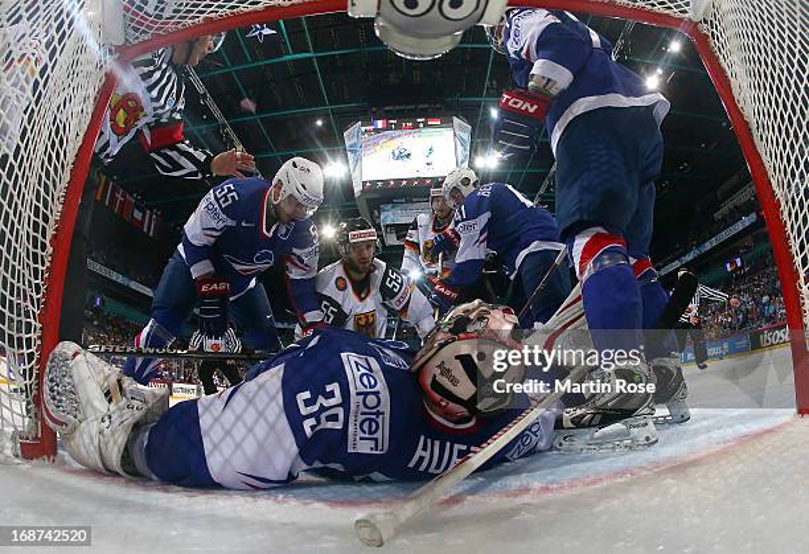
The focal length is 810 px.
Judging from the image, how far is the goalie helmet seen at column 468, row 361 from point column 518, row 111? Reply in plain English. It's about 0.95 meters.
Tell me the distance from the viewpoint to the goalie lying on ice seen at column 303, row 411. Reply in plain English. The goalie lying on ice seen at column 303, row 411 sits about 1.85 meters away.
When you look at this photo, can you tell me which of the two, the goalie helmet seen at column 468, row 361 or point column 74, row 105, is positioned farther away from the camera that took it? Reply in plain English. Point column 74, row 105 is further.
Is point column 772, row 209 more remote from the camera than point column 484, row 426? yes
